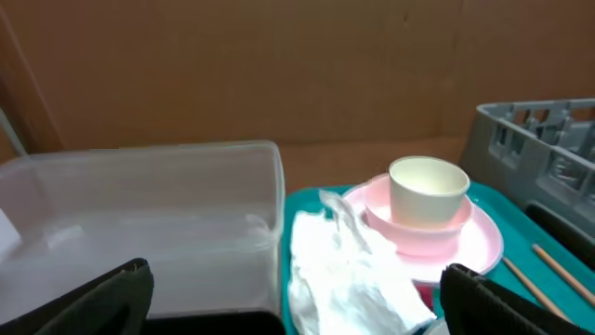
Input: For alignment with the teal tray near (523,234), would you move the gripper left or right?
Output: Right.
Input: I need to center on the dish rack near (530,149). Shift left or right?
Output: Right.
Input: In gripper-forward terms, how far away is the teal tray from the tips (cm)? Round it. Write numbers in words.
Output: Twenty-two centimetres.
